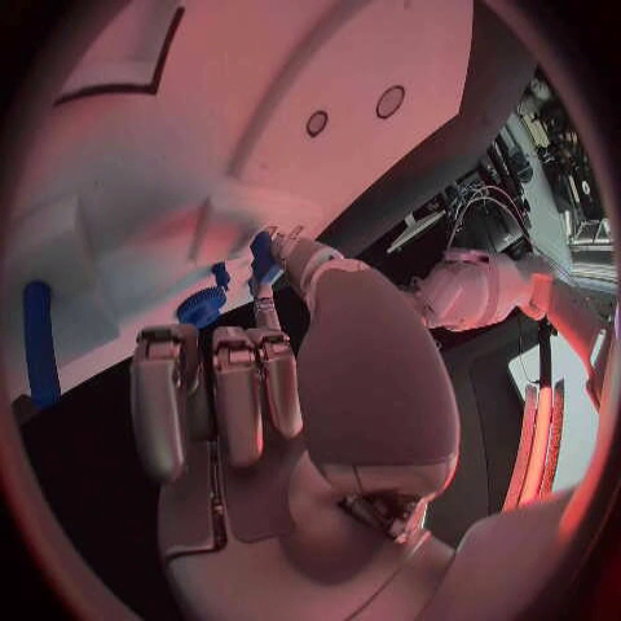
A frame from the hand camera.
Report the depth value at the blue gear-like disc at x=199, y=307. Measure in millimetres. 169 millimetres
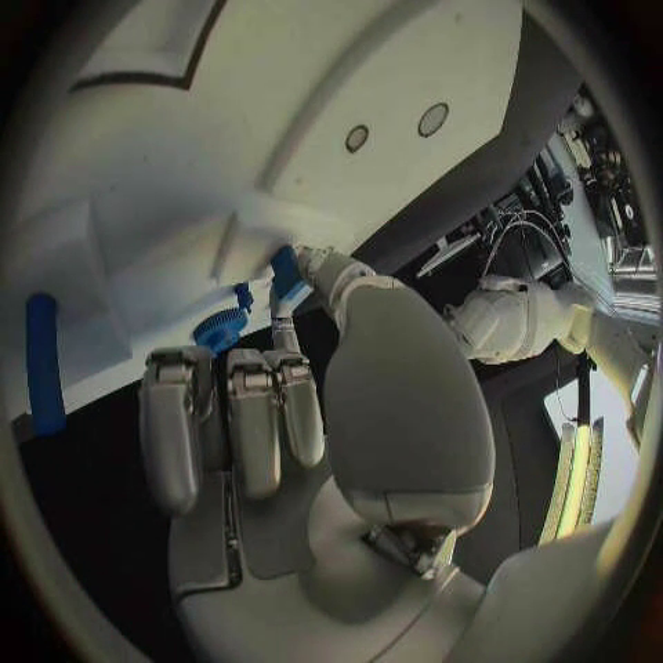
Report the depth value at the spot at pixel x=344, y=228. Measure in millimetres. 151 millimetres
